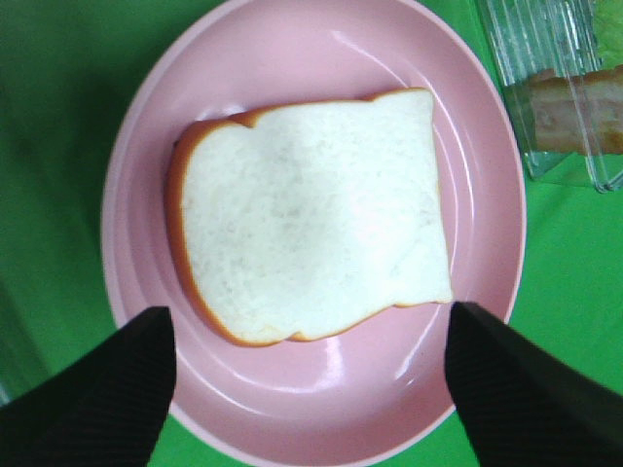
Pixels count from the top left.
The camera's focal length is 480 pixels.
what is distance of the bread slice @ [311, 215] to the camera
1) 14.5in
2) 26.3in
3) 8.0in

3

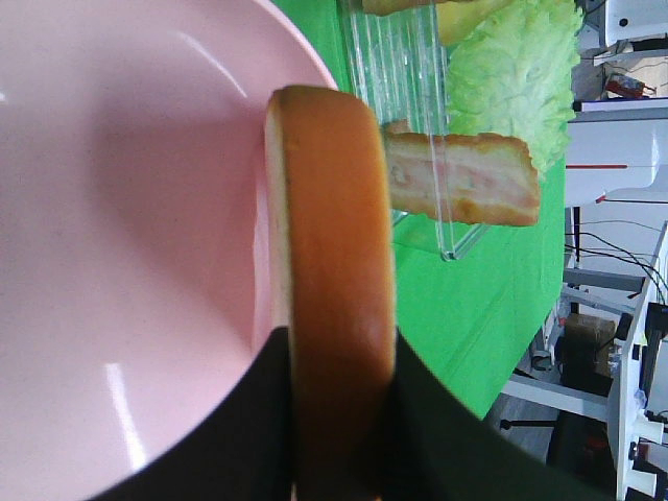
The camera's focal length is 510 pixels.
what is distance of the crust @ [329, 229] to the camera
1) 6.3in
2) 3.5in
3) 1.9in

2

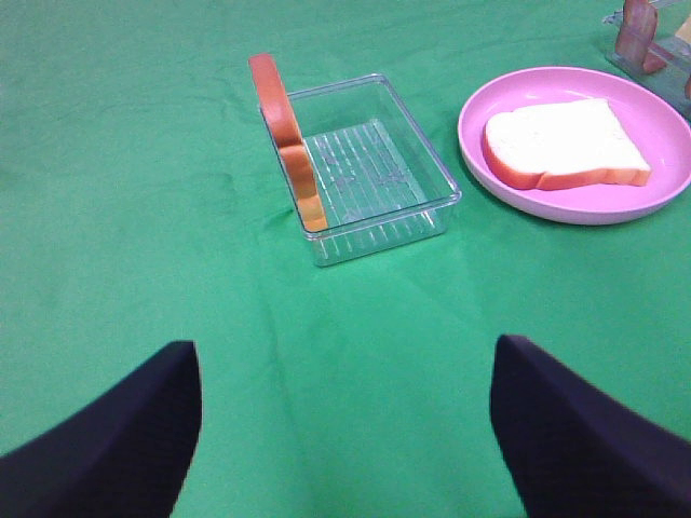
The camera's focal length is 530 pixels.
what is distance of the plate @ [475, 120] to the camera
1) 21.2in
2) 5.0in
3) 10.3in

1

